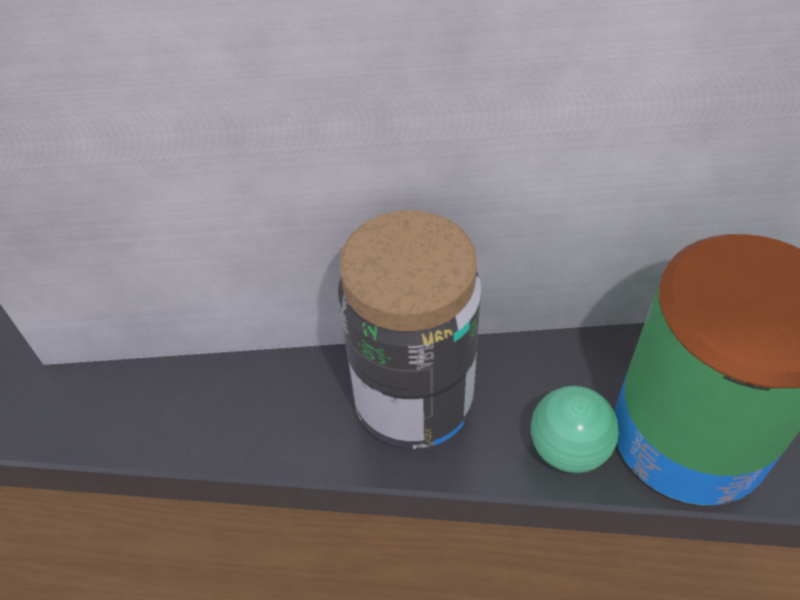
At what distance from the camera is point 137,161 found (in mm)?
318

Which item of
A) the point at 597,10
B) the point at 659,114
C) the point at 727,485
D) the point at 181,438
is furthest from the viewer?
the point at 181,438

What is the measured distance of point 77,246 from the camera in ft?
1.16

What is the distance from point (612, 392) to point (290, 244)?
0.588 ft

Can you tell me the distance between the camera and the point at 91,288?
378 millimetres

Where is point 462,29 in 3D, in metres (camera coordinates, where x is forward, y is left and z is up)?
(0.280, -0.022, 0.096)

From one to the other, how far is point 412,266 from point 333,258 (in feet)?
0.23

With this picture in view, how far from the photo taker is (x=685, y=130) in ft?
1.06

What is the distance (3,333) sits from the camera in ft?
1.44

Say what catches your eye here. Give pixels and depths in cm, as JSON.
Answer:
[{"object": "ball", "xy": [574, 429], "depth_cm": 34.8}]

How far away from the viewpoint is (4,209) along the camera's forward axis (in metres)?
0.33

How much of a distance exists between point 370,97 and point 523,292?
0.475 feet

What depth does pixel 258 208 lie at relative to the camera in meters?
0.34

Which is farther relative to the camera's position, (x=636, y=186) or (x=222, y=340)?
(x=222, y=340)

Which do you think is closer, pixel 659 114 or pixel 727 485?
pixel 659 114

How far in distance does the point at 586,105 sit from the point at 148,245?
0.20m

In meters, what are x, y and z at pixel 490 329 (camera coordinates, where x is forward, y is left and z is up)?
(0.424, -0.049, -0.016)

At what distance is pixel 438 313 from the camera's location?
303mm
